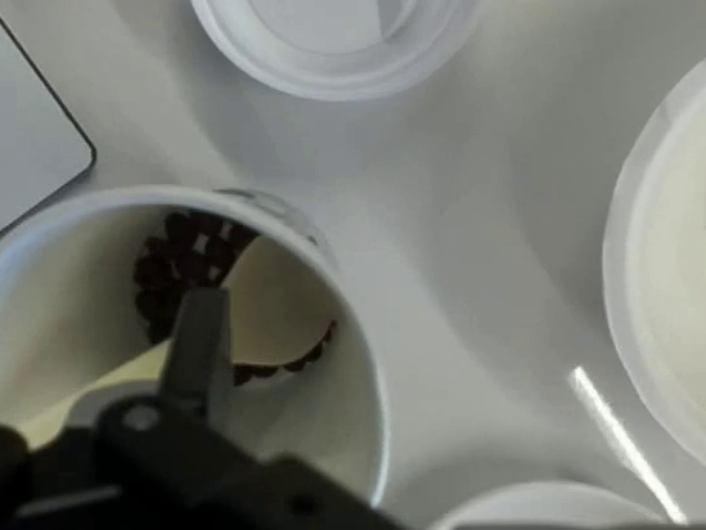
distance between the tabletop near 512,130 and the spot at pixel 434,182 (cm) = 3
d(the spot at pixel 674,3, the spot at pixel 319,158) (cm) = 13
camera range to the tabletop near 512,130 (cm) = 33
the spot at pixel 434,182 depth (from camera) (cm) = 33
